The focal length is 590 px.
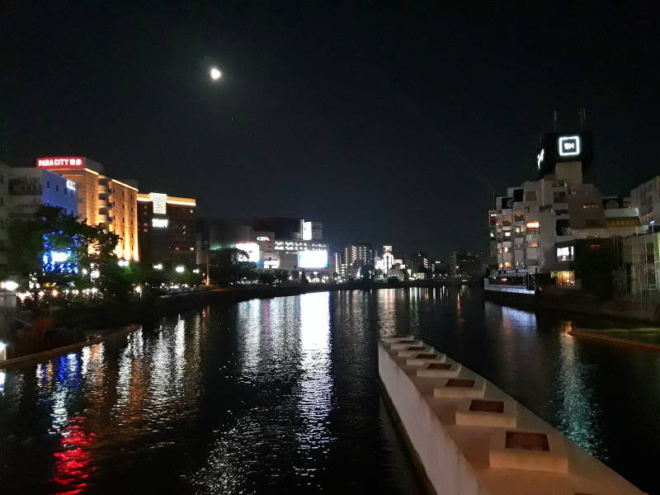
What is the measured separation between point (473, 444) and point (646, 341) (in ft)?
79.2

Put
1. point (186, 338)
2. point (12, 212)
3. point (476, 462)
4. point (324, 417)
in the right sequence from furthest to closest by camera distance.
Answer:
point (12, 212) → point (186, 338) → point (324, 417) → point (476, 462)

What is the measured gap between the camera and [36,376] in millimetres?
22406

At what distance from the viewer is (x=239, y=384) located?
812 inches

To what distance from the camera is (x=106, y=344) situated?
3341cm

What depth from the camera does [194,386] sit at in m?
20.1

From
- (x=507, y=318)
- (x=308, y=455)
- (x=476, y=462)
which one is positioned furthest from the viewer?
(x=507, y=318)

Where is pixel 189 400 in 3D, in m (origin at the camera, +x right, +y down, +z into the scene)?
(-4.25, 4.63, 17.78)

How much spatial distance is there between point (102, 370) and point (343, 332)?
19.0 m

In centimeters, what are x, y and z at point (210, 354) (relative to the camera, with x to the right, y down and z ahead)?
(-587, 526, 2894)

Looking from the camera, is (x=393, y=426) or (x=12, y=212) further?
(x=12, y=212)

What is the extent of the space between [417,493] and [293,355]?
18018mm

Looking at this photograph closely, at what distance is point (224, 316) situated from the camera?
6097 centimetres

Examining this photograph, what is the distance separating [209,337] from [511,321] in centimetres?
2558

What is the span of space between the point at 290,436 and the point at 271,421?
144 cm

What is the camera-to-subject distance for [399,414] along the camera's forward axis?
14.1m

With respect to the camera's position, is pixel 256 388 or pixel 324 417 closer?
pixel 324 417

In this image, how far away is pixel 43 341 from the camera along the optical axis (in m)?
28.6

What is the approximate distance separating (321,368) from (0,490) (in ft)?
46.9

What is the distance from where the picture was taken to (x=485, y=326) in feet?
147

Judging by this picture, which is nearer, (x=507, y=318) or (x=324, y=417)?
(x=324, y=417)

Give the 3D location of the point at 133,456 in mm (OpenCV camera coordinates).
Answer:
(-4100, 4358, 12250)

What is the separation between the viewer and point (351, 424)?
47.7 feet
